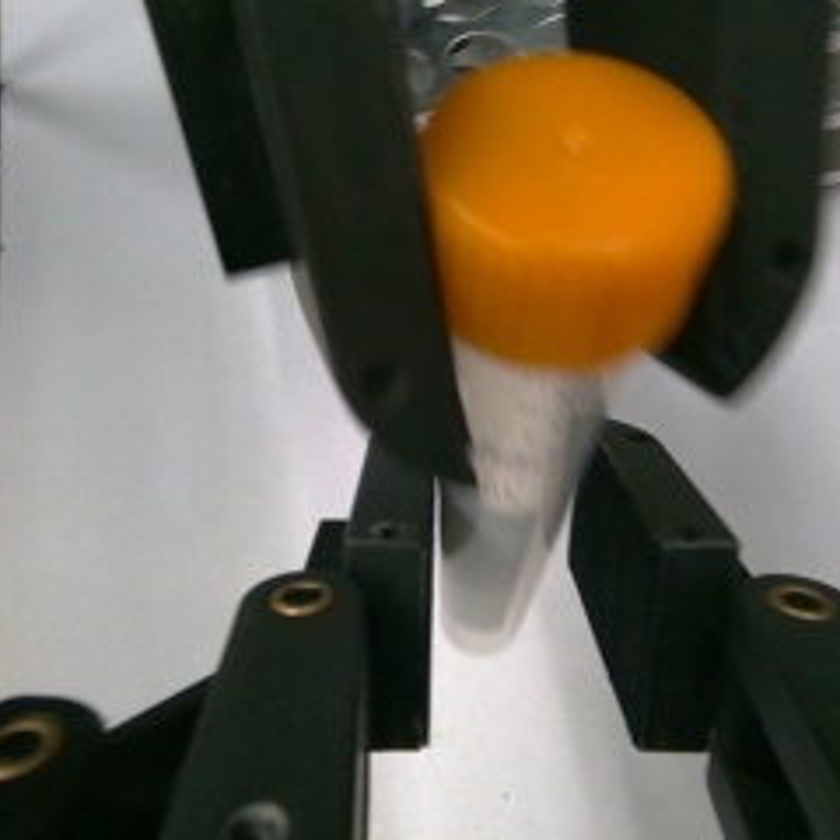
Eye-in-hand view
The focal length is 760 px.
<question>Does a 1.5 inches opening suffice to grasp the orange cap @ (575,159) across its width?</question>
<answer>Yep.</answer>
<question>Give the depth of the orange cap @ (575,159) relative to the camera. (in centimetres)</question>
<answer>~5.0 centimetres.</answer>
